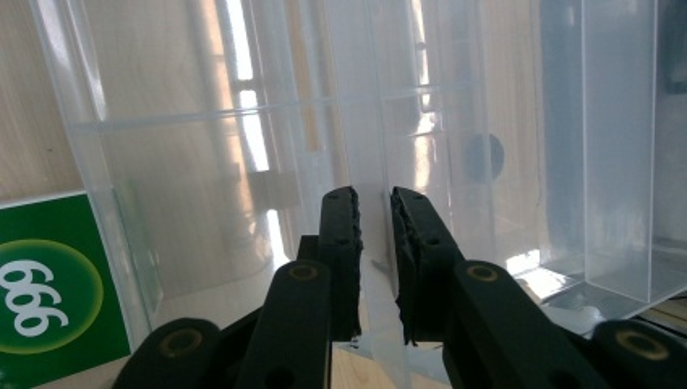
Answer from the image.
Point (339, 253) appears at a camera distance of 79 mm.
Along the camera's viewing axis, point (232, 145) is 218 mm out.
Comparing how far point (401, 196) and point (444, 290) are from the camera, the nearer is point (444, 290).
